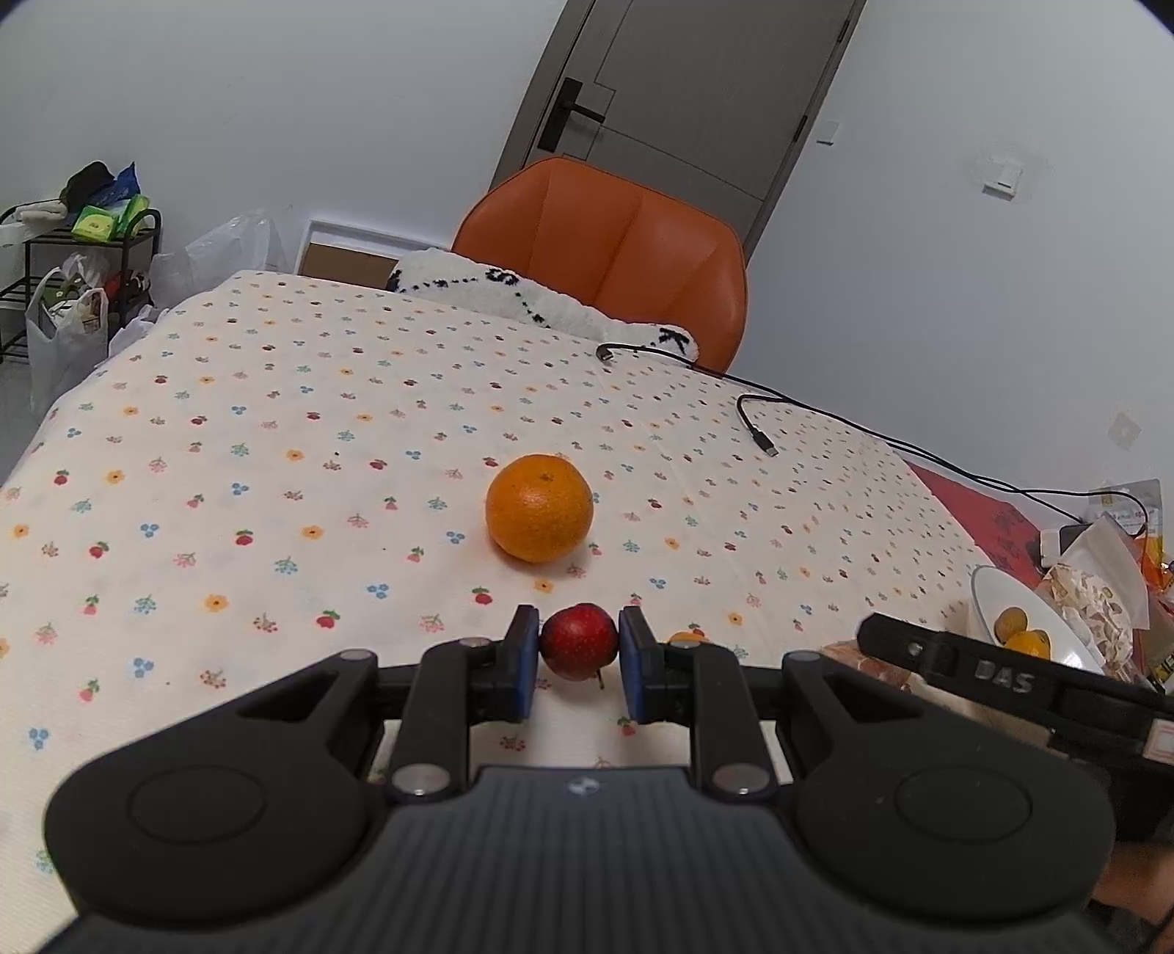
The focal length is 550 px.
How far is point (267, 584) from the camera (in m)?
0.156
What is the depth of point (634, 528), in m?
0.264
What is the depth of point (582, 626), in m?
0.140
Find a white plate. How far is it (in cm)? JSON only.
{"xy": [996, 591], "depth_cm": 31.4}
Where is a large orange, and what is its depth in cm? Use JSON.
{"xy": [540, 508], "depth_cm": 19.8}
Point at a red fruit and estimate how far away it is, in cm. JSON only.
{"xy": [580, 641], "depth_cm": 13.8}
